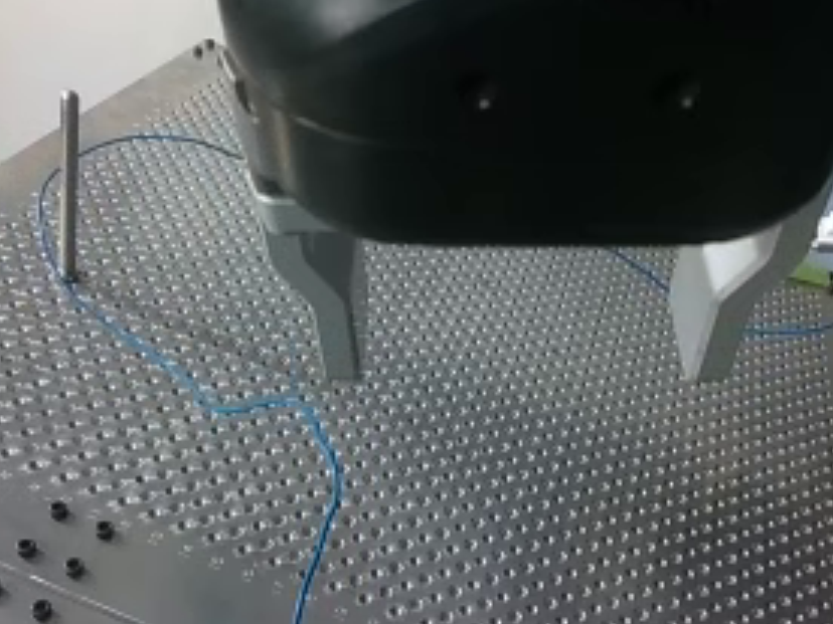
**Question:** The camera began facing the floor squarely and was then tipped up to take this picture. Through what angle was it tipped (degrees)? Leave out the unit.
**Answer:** 53

